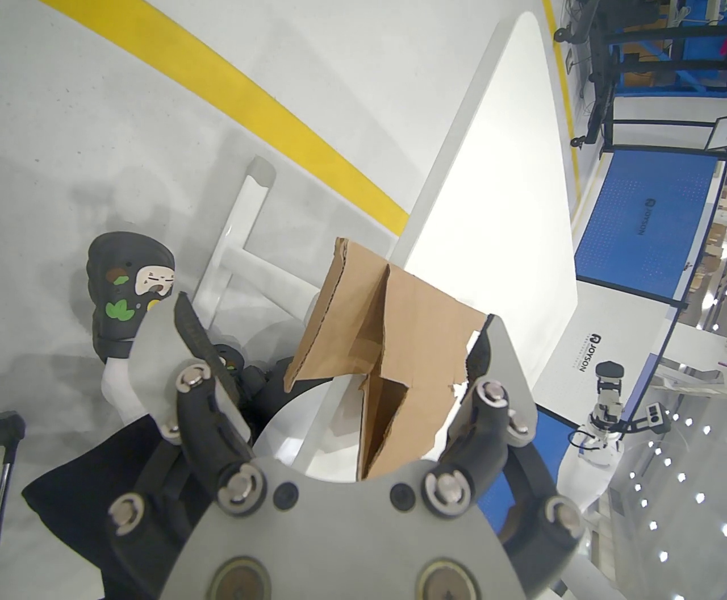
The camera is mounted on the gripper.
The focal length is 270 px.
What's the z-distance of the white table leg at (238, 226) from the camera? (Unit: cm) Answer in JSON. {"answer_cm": 66.7}
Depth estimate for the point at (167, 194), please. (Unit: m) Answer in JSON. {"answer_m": 0.578}
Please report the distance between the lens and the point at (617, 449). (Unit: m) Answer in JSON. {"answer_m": 0.649}
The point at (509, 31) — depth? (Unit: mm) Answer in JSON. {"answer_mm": 169}
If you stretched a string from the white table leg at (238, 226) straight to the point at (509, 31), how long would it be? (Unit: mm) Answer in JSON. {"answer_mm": 626}
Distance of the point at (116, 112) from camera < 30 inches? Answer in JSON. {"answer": true}
